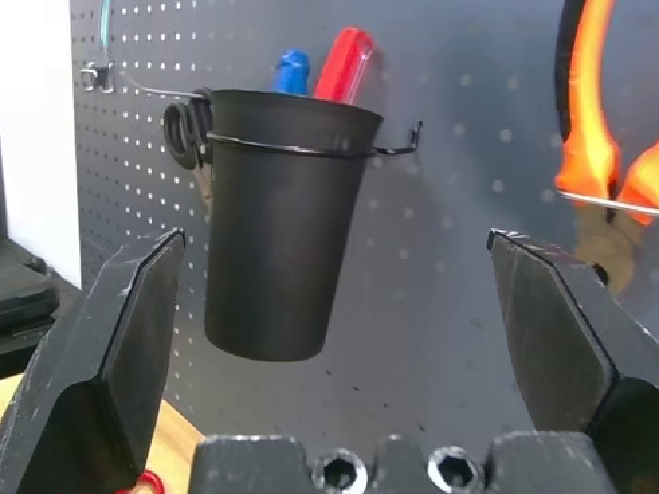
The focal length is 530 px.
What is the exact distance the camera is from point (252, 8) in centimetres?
35.6

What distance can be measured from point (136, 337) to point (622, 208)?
17.1 centimetres

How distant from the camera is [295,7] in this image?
0.33m

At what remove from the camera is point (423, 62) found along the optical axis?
0.27 meters

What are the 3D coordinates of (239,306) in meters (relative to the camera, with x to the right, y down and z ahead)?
(-0.040, 0.027, 0.239)

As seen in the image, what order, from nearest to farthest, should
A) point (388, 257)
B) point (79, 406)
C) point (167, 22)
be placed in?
point (79, 406) → point (388, 257) → point (167, 22)

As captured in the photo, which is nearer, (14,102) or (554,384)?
(554,384)

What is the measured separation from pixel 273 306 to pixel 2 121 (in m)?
1.08

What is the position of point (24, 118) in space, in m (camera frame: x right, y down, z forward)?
(-0.580, -0.244, 0.959)

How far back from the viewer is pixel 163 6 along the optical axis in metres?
0.43

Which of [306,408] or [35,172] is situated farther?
[35,172]

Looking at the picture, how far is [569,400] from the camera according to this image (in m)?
0.09

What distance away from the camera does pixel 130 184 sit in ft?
1.69

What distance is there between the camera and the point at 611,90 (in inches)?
8.54

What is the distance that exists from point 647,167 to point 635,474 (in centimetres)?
13.5

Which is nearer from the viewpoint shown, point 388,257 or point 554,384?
point 554,384

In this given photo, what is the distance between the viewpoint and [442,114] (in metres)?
0.27

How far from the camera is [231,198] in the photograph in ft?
0.76

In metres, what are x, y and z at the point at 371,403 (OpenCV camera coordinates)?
(0.025, 0.096, 0.334)

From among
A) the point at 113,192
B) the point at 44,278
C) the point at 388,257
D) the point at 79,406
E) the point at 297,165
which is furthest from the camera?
the point at 44,278

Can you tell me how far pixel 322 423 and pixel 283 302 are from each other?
0.16 meters

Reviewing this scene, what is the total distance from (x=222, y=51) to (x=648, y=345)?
366mm

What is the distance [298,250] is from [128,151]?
34.9cm
